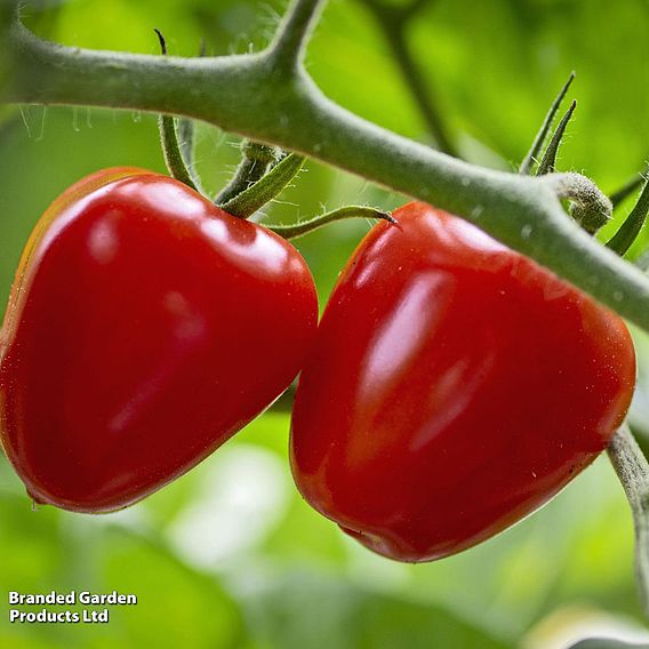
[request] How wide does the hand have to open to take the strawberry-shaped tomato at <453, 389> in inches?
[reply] approximately 1.4 inches
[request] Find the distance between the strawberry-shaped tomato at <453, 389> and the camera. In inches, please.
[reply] approximately 6.3 inches
